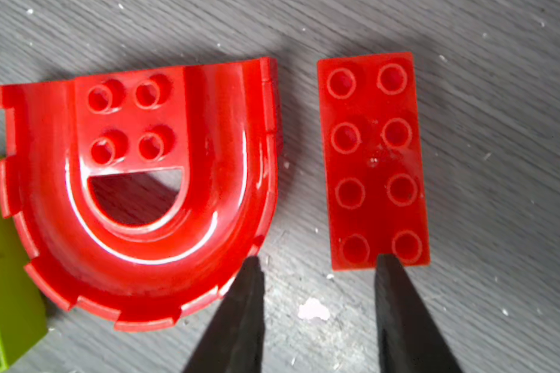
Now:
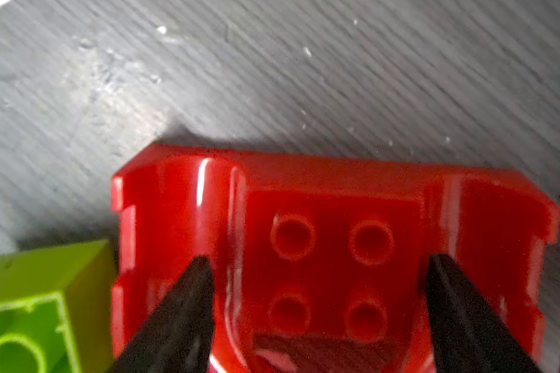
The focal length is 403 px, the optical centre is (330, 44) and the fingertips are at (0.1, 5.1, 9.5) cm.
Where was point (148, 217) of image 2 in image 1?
[21, 117]
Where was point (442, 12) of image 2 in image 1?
out of view
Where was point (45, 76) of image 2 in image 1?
out of view
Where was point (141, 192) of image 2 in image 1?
[14, 98]
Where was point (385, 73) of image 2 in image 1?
[171, 10]
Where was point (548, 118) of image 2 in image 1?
[280, 17]
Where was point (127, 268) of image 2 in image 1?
[10, 155]
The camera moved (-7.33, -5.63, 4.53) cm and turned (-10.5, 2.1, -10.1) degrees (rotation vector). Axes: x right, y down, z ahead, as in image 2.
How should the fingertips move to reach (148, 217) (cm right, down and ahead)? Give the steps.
In image 1: (21, 117)
Lens distortion: small
Corrected for the turn = (21, 117) rotated by (10.5, -2.1, 10.1) degrees = (-4, -14)
Disparity in y = -14 - 217 = -231 px
Pixels from centre = -14 - 44 = -58 px
Depth = (focal length * move down - pixels from centre * move ahead) / disparity = (403 * (-5.63) - (-58) * 4.53) / (-231) = (-2268.89 - (-262.74)) / (-231) = -2006.15 / (-231) = 8.7 cm
Right of the camera: about -3.9 cm
Down from the camera: about 3.5 cm
Offset = (right, down, depth) - fingertips = (-3.9, 3.5, 8.7) - (0.1, 5.1, 9.5) = (-4.0, -1.6, -0.8) cm
Between the fingers? maybe
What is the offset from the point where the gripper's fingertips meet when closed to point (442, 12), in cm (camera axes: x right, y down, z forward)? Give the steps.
In image 1: out of view, so can't triangulate
Estimated depth: about 9.6 cm
Right of the camera = (x - centre x) * depth / focal length = (442 - 330) * 9.6 / 403 = 2.7 cm
Down from the camera = (y - centre y) * depth / focal length = (12 - 44) * 9.6 / 403 = -0.8 cm
Offset = (right, down, depth) - fingertips = (2.7, -0.8, 9.6) - (0.1, 5.1, 9.5) = (2.6, -5.9, 0.1) cm
Between the fingers? no
